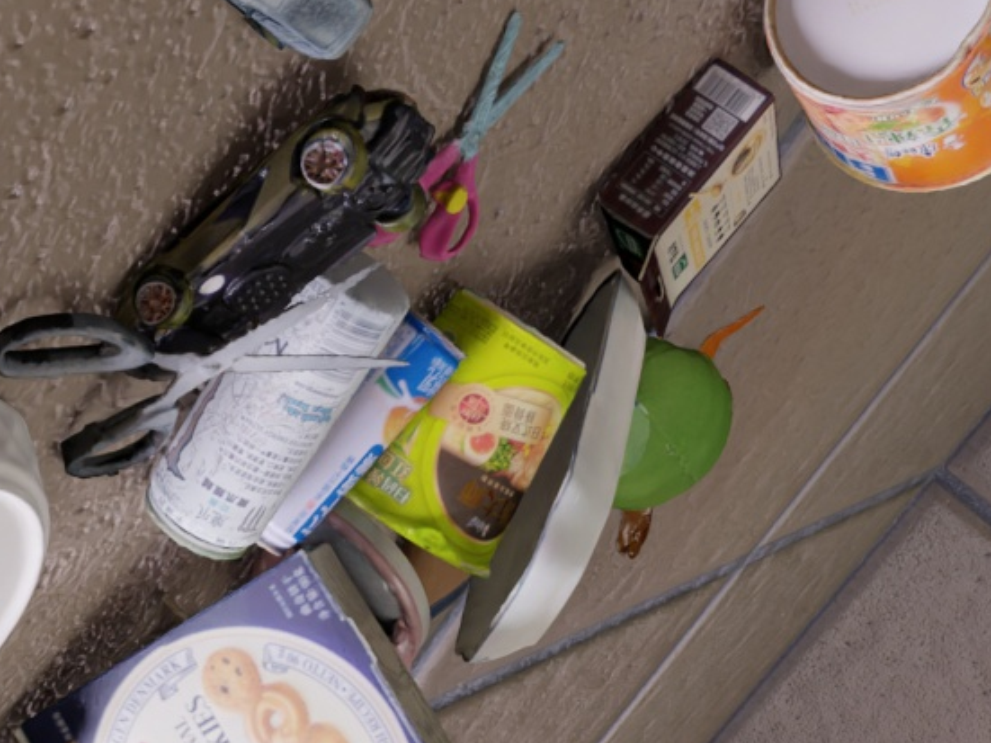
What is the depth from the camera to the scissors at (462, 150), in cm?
74.4
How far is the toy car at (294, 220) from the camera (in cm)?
65.1
